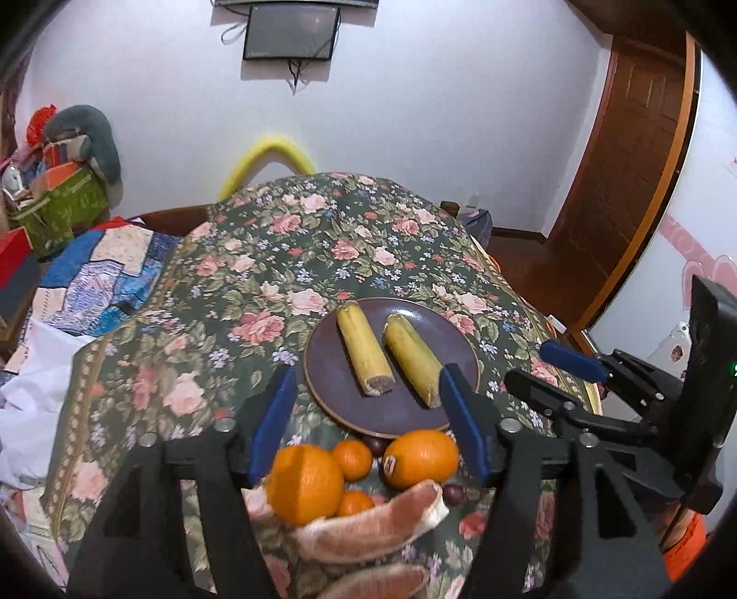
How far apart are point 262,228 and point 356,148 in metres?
1.04

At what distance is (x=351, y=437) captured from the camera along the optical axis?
0.24 meters

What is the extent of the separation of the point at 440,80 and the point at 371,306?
1.43m

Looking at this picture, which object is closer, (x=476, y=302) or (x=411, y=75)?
(x=476, y=302)

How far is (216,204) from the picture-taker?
66.8 cm

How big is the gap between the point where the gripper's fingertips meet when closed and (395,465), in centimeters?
11.4

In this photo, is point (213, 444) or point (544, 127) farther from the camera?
point (544, 127)

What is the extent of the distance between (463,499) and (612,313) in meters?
1.38

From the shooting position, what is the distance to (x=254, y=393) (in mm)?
253

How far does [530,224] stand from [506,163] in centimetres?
68.0

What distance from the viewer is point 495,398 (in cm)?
29.4

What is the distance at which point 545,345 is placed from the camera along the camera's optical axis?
0.18 metres

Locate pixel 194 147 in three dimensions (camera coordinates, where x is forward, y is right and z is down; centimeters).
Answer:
(105.4, -86.1, -73.6)

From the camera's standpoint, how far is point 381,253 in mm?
499

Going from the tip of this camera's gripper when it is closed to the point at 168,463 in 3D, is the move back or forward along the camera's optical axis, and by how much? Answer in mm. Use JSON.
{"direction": "back", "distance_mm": 73}

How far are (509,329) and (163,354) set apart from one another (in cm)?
46.7

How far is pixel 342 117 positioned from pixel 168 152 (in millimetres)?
903

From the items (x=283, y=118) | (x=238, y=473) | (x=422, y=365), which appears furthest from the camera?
(x=283, y=118)

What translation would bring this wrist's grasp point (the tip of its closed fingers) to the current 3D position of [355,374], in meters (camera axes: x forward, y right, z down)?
(0.168, -0.014, 0.048)

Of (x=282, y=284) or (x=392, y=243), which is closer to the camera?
(x=282, y=284)

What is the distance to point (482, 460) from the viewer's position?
6.9cm

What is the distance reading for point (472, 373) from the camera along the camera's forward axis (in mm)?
297

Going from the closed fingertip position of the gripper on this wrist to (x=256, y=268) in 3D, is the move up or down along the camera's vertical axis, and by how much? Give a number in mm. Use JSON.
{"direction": "up", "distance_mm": 76}

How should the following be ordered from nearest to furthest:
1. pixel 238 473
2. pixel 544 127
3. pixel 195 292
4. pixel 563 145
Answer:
pixel 238 473 < pixel 195 292 < pixel 544 127 < pixel 563 145

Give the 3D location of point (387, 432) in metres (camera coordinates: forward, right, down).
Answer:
(0.236, 0.016, 0.122)

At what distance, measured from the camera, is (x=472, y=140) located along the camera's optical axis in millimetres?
1426

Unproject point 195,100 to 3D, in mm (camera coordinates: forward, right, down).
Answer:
(896, -811, -923)
